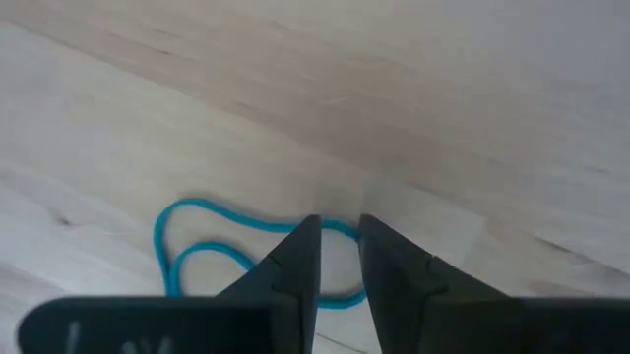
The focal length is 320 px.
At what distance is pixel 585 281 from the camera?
0.107 metres

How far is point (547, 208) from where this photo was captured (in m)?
0.102

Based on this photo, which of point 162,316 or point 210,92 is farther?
point 210,92

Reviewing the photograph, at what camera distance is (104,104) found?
0.111m

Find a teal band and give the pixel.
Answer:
(198, 246)

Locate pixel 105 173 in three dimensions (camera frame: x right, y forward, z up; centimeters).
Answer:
(-7.6, 11.7, 0.1)

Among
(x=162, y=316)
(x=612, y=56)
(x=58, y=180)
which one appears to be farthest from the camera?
(x=58, y=180)

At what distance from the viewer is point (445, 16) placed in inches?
3.62

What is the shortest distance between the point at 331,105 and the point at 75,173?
0.098 meters

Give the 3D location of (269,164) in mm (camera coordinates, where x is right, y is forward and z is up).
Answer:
(-15, 109, 4)

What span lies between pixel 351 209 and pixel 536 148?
6.1cm

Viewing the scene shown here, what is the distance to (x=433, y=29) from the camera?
9.3 centimetres

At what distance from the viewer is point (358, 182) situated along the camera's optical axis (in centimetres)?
10.7

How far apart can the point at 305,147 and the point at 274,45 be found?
3.3 cm

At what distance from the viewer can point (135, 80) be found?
0.107 m

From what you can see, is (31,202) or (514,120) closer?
(514,120)

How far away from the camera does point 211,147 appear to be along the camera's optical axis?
110 mm

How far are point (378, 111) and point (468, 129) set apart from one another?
1.11 inches
